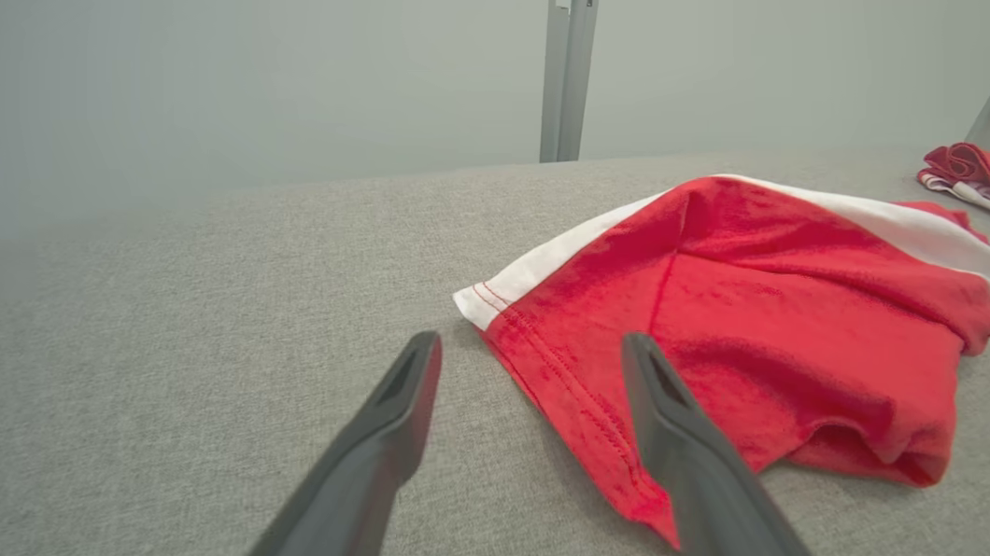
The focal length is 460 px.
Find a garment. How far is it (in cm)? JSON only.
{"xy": [812, 297], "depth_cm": 18.5}
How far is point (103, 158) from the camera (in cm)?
57.0
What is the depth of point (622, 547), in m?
0.159
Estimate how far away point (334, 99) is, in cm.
61.0
